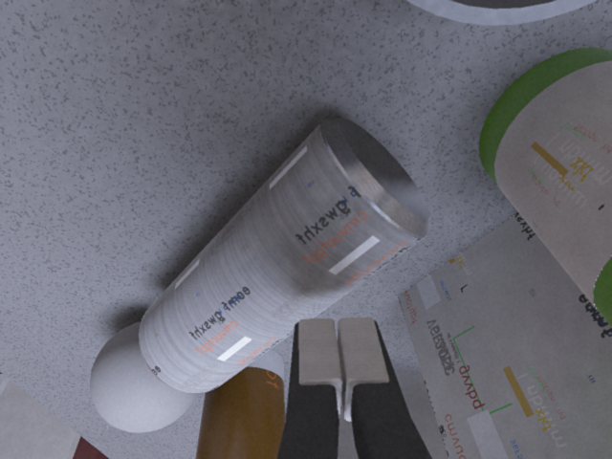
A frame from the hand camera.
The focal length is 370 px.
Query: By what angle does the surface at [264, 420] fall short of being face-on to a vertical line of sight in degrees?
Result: 90
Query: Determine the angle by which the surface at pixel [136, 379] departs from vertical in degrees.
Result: 33
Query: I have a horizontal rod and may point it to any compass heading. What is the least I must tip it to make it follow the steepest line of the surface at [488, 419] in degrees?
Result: 90
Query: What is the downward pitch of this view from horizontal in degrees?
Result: 49
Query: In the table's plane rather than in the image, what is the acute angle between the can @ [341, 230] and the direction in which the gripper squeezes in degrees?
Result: 48
